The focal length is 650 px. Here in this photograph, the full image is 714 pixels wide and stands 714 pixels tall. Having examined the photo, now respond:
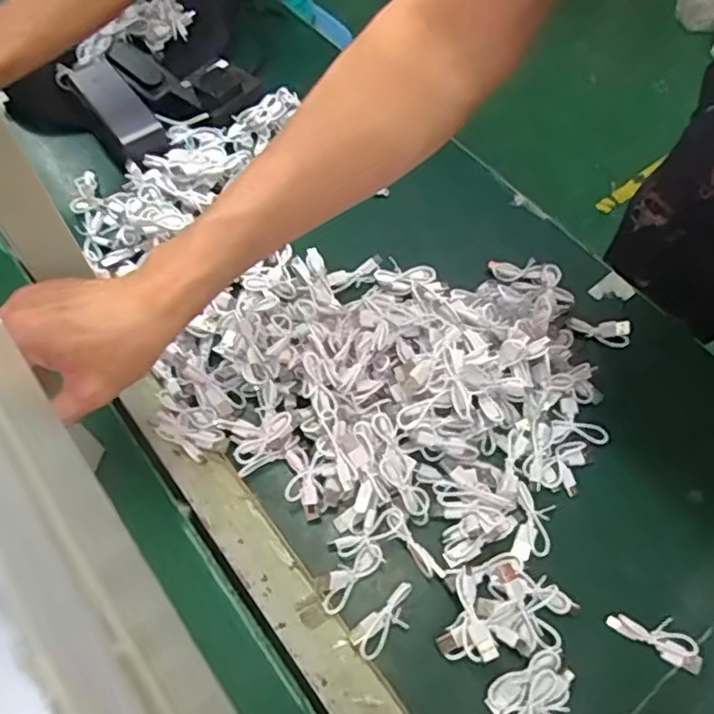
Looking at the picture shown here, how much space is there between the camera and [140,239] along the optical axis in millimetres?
623

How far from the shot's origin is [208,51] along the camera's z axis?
0.77 meters

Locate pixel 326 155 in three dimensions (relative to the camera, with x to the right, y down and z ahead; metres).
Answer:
(-0.019, -0.128, 0.411)

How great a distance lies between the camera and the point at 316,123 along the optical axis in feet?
1.32

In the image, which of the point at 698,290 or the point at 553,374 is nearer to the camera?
the point at 553,374

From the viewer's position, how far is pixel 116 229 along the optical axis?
0.65m

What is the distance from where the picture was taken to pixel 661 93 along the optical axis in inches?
77.25

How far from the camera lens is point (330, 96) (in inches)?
15.89

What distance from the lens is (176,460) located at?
0.54 m

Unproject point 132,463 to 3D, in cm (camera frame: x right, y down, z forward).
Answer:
(-19.1, 9.0, 55.3)

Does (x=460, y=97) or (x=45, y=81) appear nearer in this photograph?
(x=460, y=97)

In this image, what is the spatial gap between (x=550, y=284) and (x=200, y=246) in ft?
1.12

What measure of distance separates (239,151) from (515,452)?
1.406 ft

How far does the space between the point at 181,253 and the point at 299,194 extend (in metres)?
0.09

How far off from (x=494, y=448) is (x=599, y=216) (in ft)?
4.66

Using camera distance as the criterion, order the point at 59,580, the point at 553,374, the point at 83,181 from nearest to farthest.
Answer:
the point at 59,580 → the point at 553,374 → the point at 83,181

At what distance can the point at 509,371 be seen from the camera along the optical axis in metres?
0.52

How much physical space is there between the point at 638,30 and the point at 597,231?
77.5cm

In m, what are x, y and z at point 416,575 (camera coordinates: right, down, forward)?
(0.045, 0.165, 0.491)

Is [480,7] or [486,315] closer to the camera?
[480,7]

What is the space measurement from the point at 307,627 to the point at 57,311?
279mm

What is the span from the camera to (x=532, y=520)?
19.77 inches

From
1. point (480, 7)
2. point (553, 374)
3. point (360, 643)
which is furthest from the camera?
point (553, 374)
